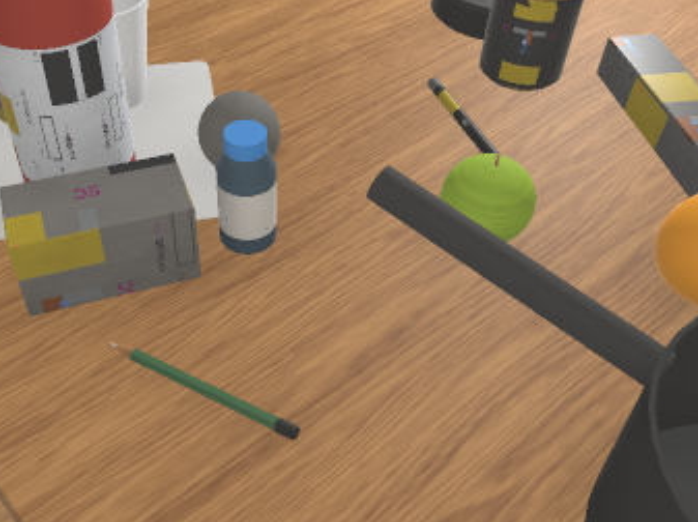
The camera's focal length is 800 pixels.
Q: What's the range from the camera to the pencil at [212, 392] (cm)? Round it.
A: 49
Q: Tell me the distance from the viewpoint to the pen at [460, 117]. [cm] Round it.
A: 71
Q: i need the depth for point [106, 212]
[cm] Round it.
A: 51
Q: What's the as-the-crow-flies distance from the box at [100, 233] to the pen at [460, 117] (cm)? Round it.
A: 35
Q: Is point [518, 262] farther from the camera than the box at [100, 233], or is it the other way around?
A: box at [100, 233]
